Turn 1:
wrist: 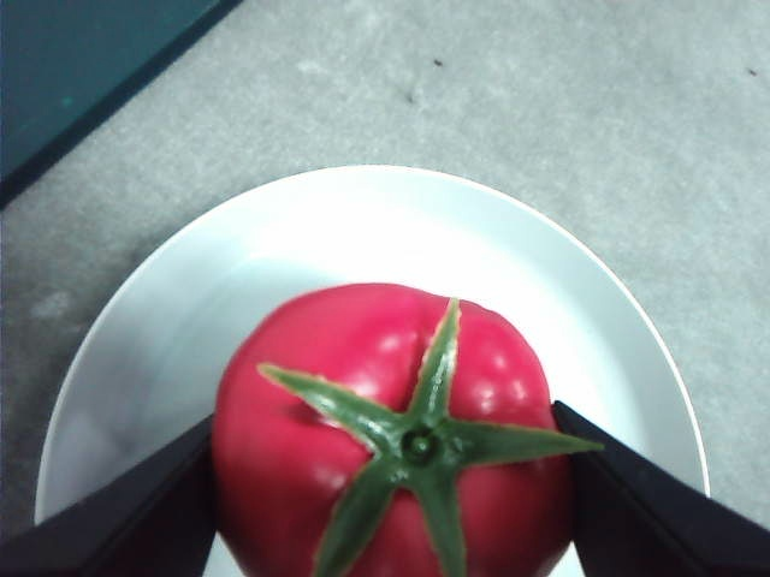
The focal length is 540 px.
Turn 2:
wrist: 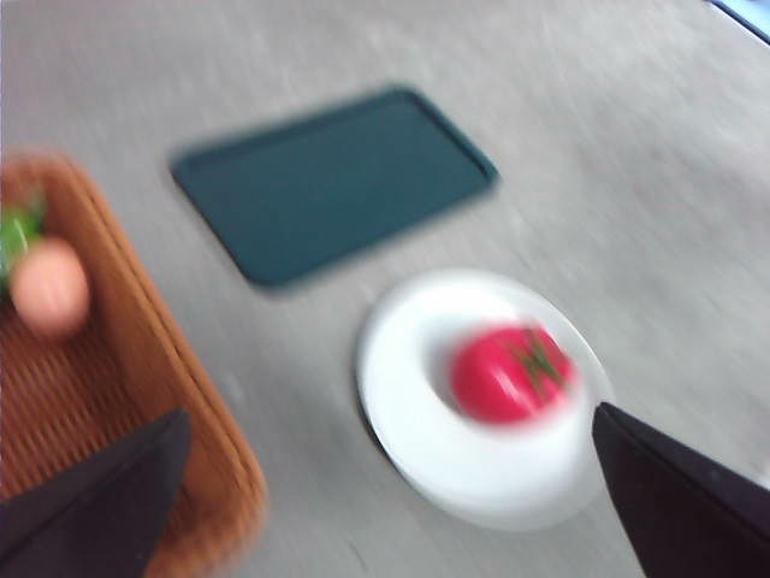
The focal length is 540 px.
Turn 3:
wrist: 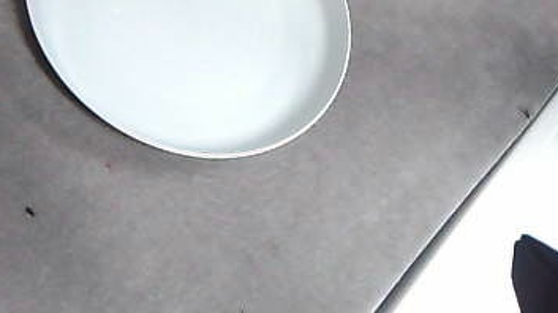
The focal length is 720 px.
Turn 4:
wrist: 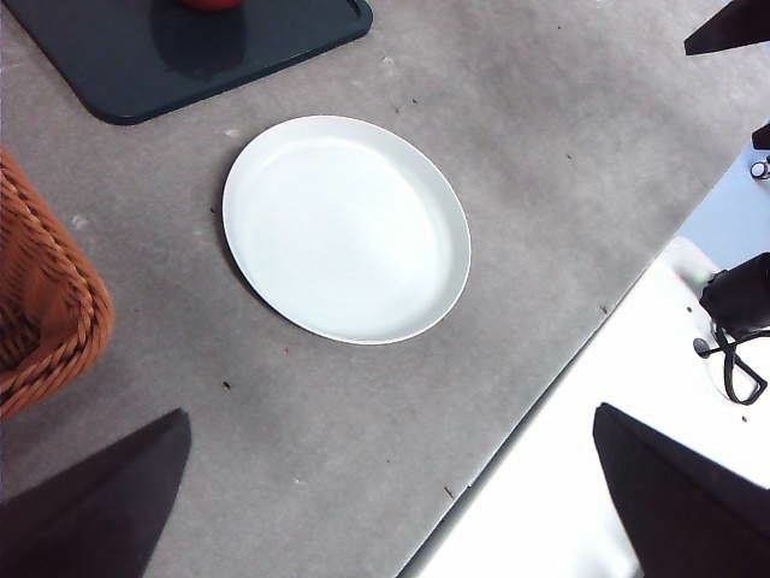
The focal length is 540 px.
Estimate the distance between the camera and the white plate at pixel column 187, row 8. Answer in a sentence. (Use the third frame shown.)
The range from the camera to the white plate at pixel column 187, row 8 is 41.0 cm.
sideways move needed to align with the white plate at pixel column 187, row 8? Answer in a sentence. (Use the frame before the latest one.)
The side-to-side move that centers the gripper on the white plate at pixel column 187, row 8 is 3.6 cm left.
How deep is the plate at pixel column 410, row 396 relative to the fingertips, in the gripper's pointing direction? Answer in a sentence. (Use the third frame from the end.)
The remaining forward travel before the fingers are even with the plate at pixel column 410, row 396 is 23.4 cm.
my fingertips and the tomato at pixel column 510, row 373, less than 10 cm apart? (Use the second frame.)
no
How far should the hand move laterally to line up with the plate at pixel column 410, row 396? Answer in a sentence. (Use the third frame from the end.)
Laterally, the plate at pixel column 410, row 396 lies away from the gripper tips by 1.0 cm right.
